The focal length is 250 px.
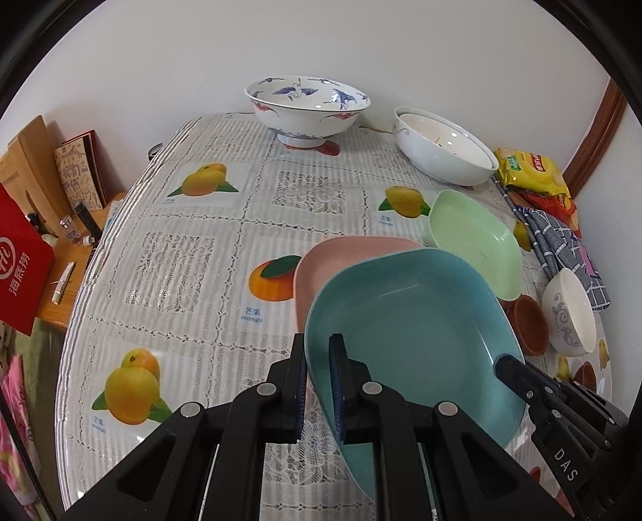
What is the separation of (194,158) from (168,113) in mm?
233

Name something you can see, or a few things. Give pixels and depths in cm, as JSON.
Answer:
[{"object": "pink plate", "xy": [321, 261], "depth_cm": 20.1}]

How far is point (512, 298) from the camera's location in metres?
0.201

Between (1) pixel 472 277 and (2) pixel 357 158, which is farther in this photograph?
(2) pixel 357 158

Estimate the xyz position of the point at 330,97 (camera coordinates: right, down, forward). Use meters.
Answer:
(0.024, -0.307, 0.334)

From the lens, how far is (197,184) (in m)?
0.256

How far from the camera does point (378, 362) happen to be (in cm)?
14.3

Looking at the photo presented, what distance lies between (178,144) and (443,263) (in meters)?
0.396

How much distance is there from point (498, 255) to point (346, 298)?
26.6 cm

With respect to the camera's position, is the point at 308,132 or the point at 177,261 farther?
the point at 308,132

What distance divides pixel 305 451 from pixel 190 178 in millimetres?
311

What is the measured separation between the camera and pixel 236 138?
0.320 m

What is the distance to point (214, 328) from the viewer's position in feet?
0.582

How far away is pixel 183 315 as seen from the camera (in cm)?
17.8

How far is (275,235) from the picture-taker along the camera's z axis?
0.230 m

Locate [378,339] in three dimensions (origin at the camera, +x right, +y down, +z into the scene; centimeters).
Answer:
(3.9, 3.8, 14.9)

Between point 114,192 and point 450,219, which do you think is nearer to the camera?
point 450,219

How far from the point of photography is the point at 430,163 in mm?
297
